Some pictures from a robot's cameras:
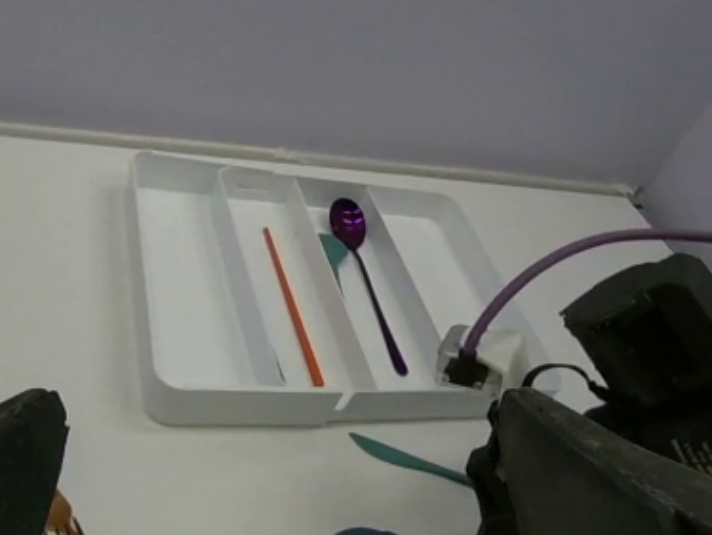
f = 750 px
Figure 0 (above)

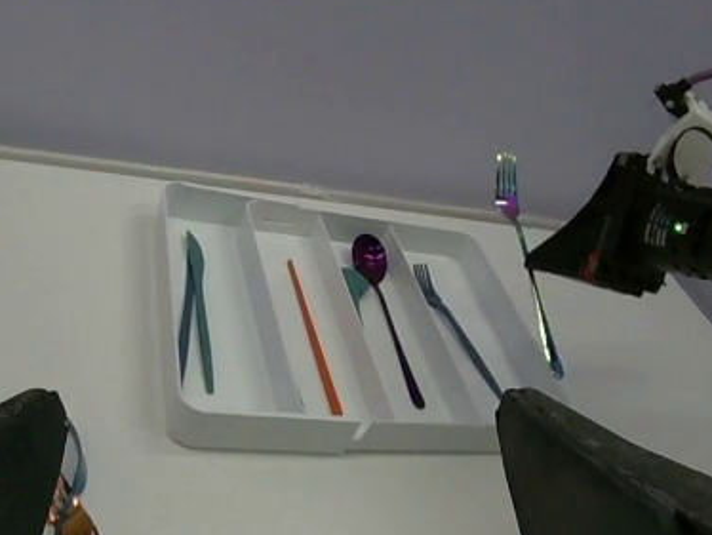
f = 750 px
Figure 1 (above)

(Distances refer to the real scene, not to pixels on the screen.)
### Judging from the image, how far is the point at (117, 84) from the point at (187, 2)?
10.5 centimeters

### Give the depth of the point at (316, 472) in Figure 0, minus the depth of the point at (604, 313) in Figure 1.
-35.2 centimeters

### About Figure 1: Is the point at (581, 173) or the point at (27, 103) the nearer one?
the point at (27, 103)

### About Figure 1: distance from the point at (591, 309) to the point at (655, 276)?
31.4 centimeters

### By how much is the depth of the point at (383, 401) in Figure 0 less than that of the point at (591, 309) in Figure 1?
30.8 centimeters

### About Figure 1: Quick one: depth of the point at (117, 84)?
71.5 centimeters

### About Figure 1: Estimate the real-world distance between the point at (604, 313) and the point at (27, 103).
65.4 centimeters

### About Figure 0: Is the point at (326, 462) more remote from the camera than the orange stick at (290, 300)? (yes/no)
no

